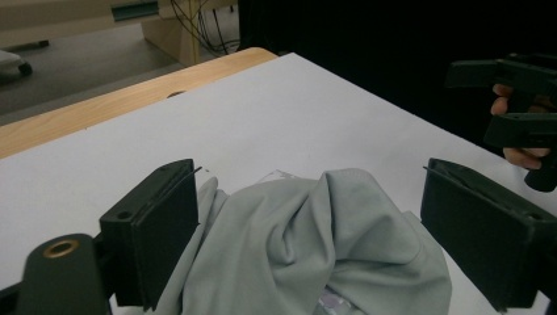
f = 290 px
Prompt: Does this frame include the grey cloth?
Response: Yes.

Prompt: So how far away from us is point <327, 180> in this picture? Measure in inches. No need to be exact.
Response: 8 in.

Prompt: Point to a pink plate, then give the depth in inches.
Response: No pink plate in view, so I can't say.

